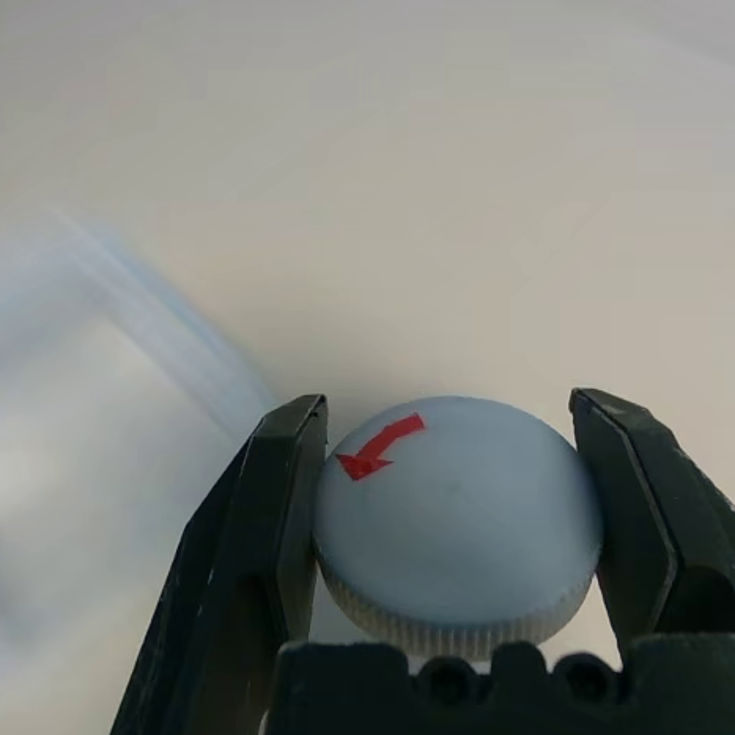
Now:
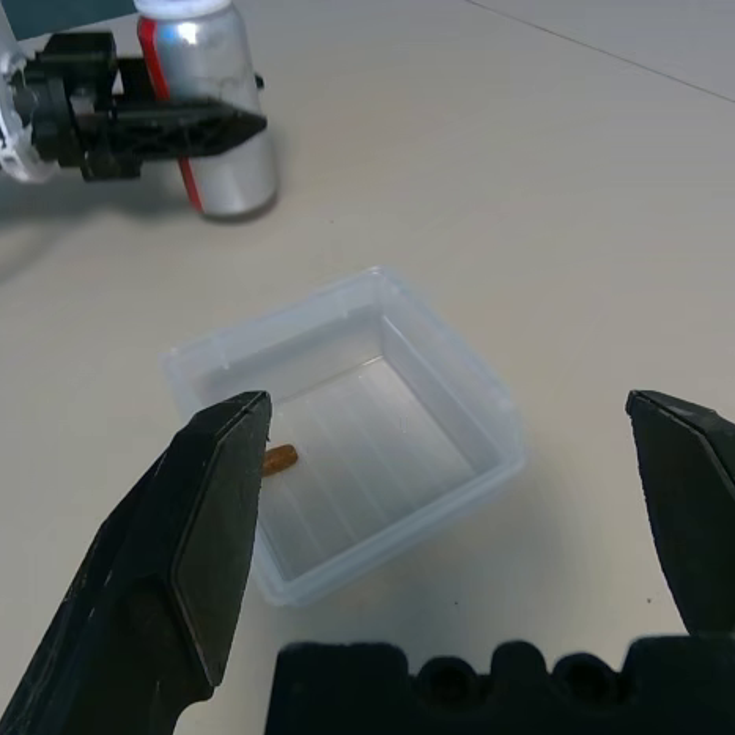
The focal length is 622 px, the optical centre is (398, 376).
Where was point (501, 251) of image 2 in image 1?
[253, 162]
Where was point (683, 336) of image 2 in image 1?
[461, 230]
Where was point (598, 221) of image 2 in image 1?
[363, 112]
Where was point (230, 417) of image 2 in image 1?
on the gripper
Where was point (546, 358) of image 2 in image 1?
[310, 281]
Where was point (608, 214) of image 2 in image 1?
[373, 103]
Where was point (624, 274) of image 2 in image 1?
[393, 170]
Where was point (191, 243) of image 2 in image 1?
out of view
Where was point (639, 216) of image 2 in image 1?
[408, 101]
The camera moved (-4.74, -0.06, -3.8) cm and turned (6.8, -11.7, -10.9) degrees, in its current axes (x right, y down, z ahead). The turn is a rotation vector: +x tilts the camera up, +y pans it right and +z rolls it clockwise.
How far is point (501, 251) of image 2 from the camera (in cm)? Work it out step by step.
Match in image 1: (253, 162)
Lens distortion: small
Without the rotation = (253, 162) rotated by (-6.8, 11.7, 10.9) degrees = (418, 234)
Parallax in x = 418 - 501 = -83 px
Pixels from centre = 418 - 398 = 20 px
Depth = (focal length × move right - pixels from centre × move ahead) / parallax = (622 × (-4.74) - 20 × (-3.8)) / (-83) = (-2948.28 - (-76)) / (-83) = -2872.28 / (-83) = 34.6 cm
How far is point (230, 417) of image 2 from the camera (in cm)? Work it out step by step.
Match in image 1: it moves with the camera, so can't triangulate
Estimated depth ≈ 10.9 cm
